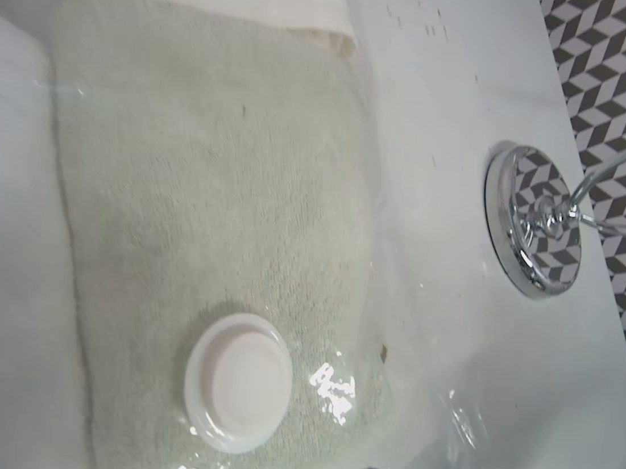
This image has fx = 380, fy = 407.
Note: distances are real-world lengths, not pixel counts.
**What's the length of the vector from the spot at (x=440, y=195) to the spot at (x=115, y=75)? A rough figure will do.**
Approx. 28 cm

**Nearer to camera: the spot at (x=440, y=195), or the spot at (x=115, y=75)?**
The spot at (x=115, y=75)

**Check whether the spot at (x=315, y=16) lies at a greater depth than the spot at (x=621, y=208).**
No

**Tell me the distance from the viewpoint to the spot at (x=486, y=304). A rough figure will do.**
Approx. 37 cm

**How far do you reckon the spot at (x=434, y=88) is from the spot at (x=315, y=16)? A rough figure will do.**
Approx. 19 cm

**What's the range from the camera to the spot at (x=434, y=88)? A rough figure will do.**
Approx. 40 cm

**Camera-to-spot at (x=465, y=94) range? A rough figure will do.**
Approx. 44 cm

